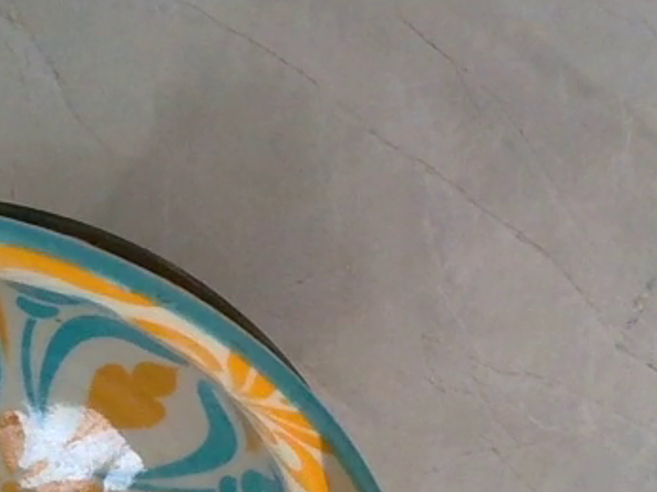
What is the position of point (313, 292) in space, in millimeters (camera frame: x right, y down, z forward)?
(-3, 10, 157)

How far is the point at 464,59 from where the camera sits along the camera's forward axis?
0.504 ft

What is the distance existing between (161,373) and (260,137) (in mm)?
52

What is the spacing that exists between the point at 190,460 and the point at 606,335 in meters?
0.097

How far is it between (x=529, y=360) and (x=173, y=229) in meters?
0.083

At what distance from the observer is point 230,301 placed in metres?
0.155

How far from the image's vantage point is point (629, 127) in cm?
16.0

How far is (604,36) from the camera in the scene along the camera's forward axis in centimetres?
15.6

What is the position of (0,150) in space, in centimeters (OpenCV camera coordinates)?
(-6.2, -1.8, 14.7)

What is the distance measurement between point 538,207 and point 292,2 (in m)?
0.067

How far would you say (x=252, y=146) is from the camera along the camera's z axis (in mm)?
151

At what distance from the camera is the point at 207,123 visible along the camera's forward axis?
0.150 metres

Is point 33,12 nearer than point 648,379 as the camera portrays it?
Yes

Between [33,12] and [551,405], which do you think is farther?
[551,405]

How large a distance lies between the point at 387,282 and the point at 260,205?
3.1cm

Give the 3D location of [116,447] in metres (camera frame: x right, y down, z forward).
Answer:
(-0.037, 0.035, 0.131)

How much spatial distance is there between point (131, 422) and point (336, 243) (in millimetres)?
54

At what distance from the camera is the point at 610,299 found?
165mm

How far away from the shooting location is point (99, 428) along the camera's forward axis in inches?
5.11

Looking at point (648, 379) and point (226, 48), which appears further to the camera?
point (648, 379)

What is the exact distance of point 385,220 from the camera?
0.157m
